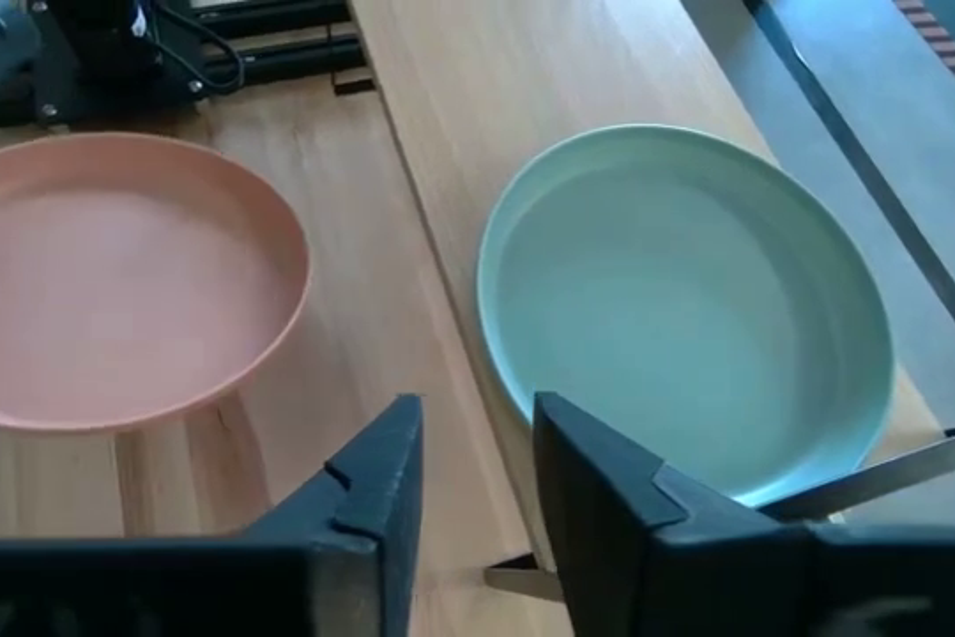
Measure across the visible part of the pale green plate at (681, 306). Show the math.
Real size ≈ 18.1 cm
Edges: (487, 226), (892, 384)
Size in pixels = √((892 − 487)² + (384 − 226)²) = 435 px
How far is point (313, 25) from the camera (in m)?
0.492
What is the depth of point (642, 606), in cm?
6.4
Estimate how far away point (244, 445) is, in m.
0.372
